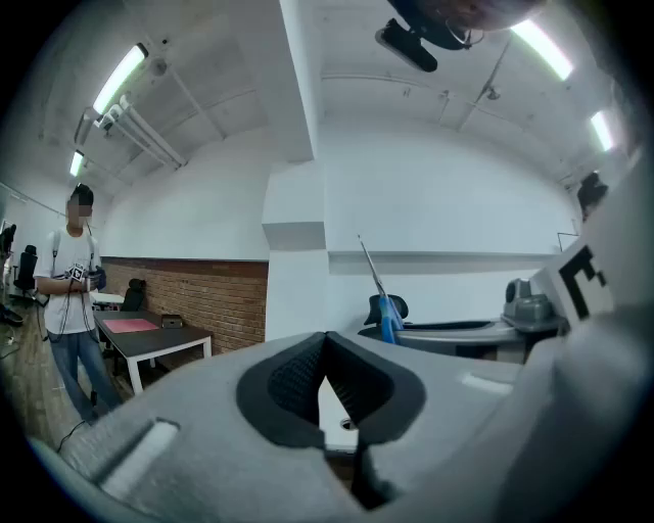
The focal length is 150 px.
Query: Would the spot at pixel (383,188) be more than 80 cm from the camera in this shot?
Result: yes
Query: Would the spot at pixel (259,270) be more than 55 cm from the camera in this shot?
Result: yes
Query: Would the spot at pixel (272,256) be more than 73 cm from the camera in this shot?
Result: yes
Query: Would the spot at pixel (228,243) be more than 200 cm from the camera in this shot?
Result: no
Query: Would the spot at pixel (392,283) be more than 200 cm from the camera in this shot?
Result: no
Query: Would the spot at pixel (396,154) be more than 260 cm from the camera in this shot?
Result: no
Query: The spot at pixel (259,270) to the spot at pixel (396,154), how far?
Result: ~162.4 cm
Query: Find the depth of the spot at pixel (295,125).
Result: ~76.6 cm
